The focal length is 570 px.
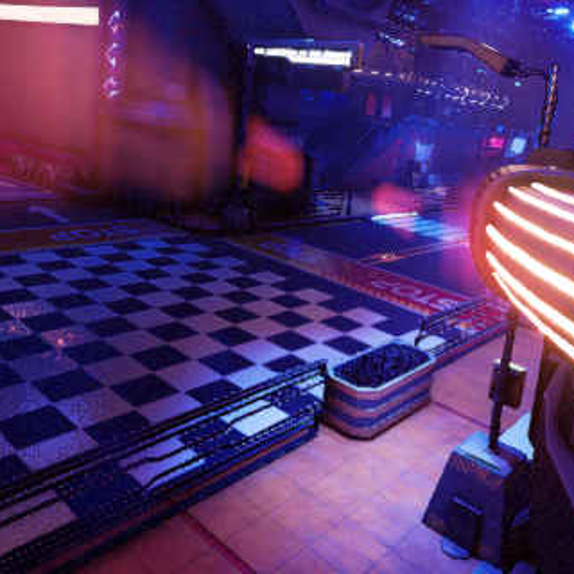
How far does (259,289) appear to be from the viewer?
647 inches

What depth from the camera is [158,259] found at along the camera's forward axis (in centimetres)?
1826

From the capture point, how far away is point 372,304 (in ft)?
53.1

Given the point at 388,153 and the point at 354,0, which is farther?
the point at 388,153

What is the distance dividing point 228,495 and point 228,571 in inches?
47.1

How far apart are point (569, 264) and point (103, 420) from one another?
8646mm

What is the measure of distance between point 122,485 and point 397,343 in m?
5.17

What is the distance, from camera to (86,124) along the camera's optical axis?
2815 centimetres

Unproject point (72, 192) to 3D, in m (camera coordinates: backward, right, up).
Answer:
(-25.22, -9.05, 4.22)

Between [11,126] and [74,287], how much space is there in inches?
832

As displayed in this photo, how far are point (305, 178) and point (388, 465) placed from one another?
18926mm

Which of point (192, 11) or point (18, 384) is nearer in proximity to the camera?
point (18, 384)

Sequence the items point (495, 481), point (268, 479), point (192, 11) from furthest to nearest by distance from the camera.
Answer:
1. point (192, 11)
2. point (268, 479)
3. point (495, 481)

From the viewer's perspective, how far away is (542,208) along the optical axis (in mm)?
2812

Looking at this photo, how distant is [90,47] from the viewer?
88.8ft

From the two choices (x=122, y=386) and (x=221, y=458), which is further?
(x=122, y=386)

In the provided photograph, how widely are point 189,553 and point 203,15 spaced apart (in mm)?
21404

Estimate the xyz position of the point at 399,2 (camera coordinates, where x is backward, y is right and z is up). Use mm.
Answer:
(-27548, 5863, 14879)

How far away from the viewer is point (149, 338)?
42.0ft

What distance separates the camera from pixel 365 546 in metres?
7.35

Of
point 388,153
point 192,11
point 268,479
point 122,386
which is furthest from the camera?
point 388,153

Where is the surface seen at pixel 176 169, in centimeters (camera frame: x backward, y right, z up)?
(-2396, -452, 502)

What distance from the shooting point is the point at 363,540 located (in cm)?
743
